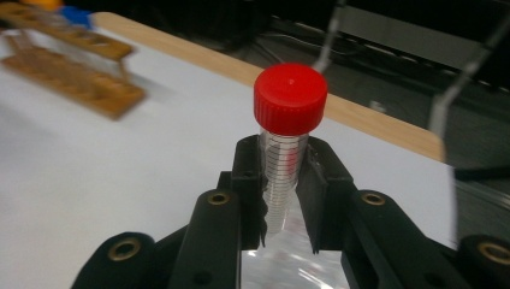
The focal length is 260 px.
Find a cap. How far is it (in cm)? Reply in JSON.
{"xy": [291, 87], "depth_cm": 6.2}
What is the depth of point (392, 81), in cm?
168.3
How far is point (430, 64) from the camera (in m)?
1.786
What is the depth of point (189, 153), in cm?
34.2
